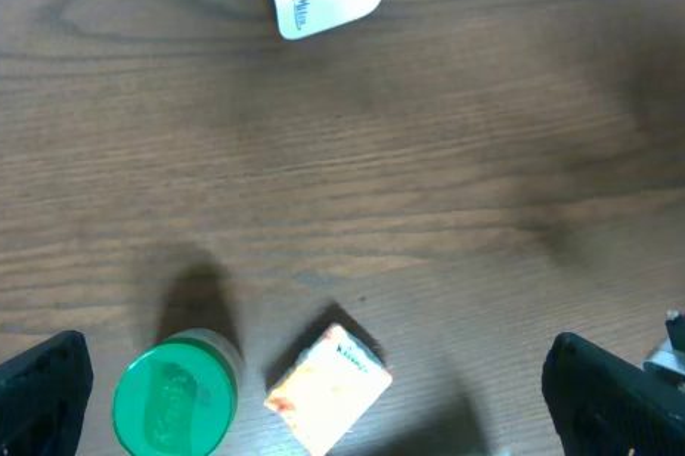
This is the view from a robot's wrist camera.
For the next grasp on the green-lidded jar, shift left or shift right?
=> left
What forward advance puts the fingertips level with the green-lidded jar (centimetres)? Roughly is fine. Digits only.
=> 12
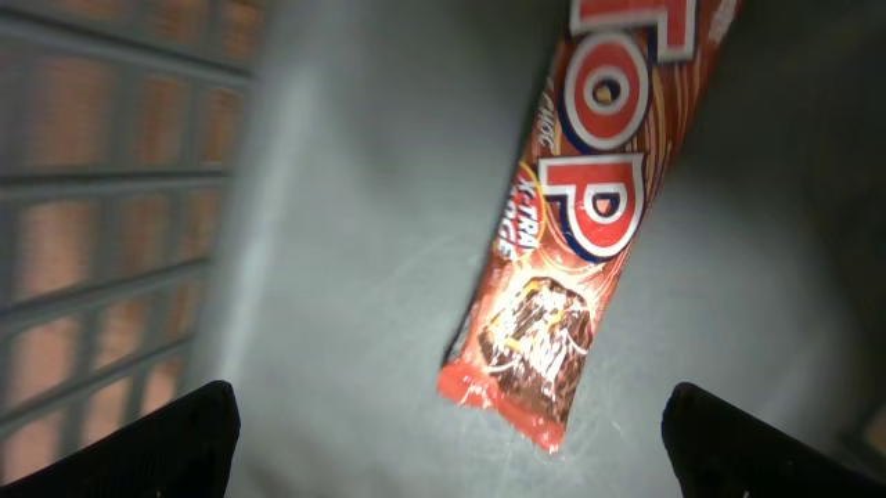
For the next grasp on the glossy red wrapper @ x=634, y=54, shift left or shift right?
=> right
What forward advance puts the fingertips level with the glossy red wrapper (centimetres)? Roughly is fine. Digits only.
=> 7
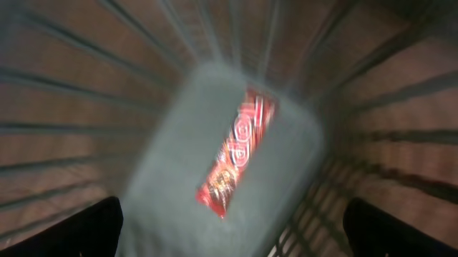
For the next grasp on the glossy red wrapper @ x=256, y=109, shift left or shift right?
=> right
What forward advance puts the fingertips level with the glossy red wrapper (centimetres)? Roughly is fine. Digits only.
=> 25
